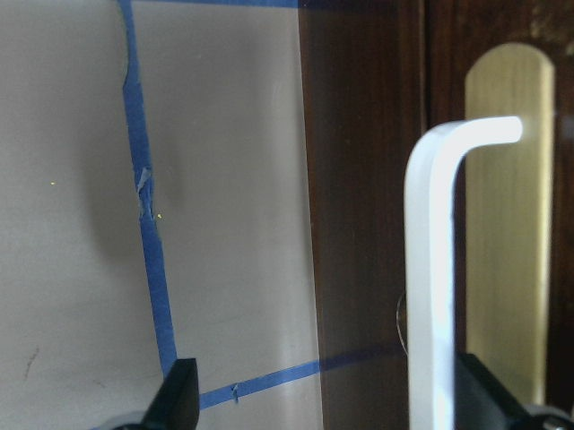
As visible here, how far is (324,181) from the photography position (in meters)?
0.252

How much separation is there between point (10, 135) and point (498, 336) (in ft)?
0.771

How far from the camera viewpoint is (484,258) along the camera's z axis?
139 millimetres

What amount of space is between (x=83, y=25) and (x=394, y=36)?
0.157 metres

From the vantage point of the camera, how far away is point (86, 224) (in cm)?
22.6

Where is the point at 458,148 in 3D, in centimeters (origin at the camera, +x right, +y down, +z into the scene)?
(4.8, -2.0, 11.9)

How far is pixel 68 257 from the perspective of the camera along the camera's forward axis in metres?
0.225

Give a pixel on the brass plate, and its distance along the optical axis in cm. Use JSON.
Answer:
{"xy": [511, 225], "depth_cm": 12.9}

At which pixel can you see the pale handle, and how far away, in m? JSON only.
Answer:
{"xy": [430, 270], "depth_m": 0.121}

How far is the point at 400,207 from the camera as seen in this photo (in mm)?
185

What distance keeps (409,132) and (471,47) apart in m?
0.042

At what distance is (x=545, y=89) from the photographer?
0.383 ft

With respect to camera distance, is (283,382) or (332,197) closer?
(332,197)

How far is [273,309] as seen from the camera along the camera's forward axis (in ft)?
0.900

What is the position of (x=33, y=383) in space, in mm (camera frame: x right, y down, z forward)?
(-139, 91, 225)

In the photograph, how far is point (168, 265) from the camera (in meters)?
0.245

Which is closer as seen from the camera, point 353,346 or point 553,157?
point 553,157

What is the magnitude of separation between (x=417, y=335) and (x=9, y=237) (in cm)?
20.4

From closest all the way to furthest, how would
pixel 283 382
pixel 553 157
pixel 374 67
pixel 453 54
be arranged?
pixel 553 157
pixel 453 54
pixel 374 67
pixel 283 382
